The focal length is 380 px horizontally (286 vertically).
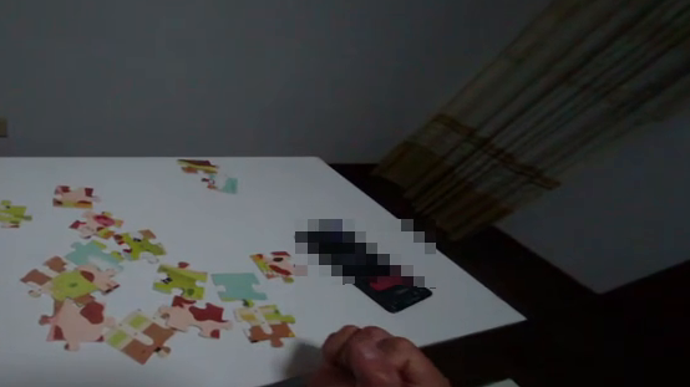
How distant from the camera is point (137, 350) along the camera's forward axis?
0.868 feet

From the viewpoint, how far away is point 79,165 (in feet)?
1.524

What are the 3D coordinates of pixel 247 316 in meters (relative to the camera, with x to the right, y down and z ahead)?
(-0.082, 0.155, 0.358)

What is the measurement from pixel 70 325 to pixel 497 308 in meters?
0.493

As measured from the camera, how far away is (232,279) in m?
0.394

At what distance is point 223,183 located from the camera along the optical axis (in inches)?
22.37

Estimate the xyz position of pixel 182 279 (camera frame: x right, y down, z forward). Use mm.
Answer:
(-151, 112, 360)

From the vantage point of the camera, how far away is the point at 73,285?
0.284m

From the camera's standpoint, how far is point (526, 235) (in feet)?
7.061

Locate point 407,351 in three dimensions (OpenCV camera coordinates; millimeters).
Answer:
(40, 134, 275)

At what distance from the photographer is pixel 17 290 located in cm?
25.0

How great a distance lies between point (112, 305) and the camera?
291mm

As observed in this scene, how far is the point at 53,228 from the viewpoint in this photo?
0.337 m
